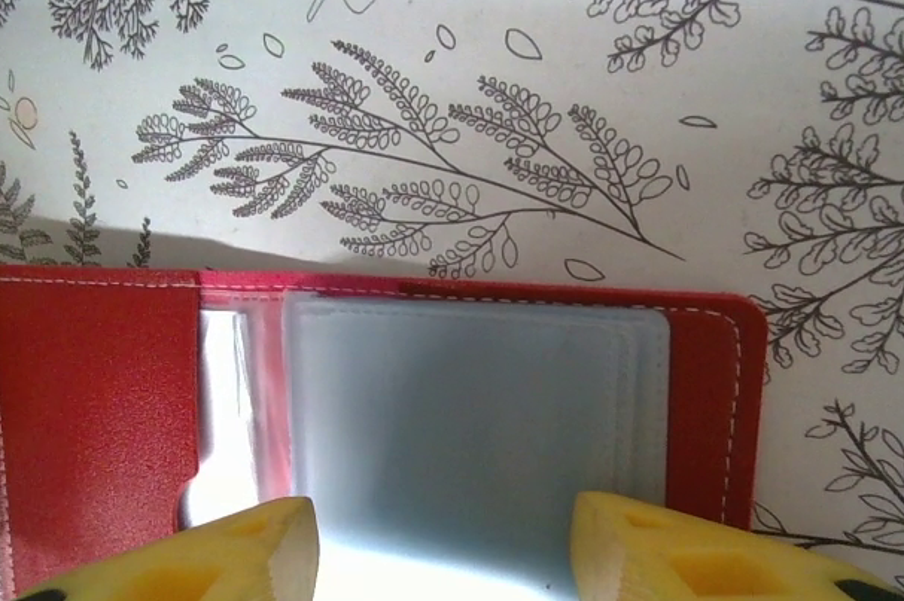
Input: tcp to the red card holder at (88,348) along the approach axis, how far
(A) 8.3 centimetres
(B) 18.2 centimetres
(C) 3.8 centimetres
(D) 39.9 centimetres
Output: (C) 3.8 centimetres
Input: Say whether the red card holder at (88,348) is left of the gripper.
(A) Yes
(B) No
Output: (A) Yes
